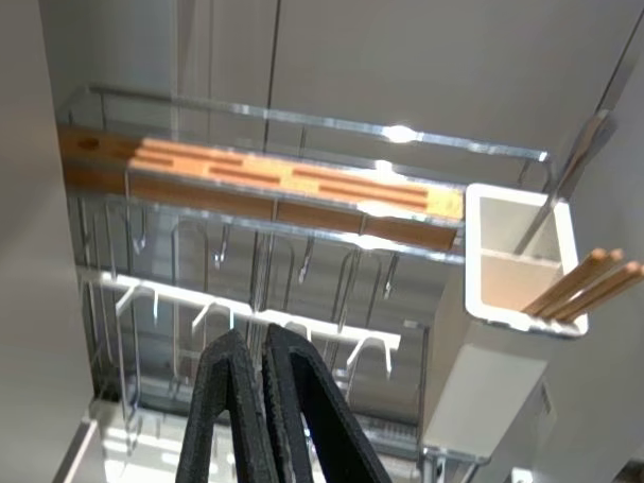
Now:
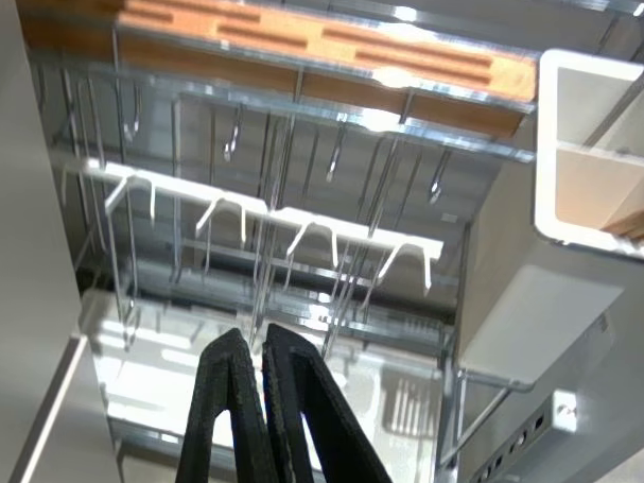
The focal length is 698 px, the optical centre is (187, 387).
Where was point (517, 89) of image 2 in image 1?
[448, 212]
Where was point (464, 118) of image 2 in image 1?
[408, 235]
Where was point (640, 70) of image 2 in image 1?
[545, 198]
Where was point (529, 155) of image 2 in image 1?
[460, 258]
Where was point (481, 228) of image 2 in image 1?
[435, 330]
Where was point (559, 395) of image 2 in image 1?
[517, 472]
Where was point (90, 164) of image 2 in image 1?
[104, 276]
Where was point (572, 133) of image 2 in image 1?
[498, 244]
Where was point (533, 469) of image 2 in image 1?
out of view
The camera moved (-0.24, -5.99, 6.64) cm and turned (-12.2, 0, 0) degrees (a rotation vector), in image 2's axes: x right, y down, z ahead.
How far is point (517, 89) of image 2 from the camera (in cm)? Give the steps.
Same point in image 1: (448, 212)
Lens distortion: too large to triangulate
Depth by eye ~ 42.2 cm
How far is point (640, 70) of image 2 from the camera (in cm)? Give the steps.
Same point in image 1: (545, 198)
Lens distortion: too large to triangulate
Depth by eye ~ 42.5 cm
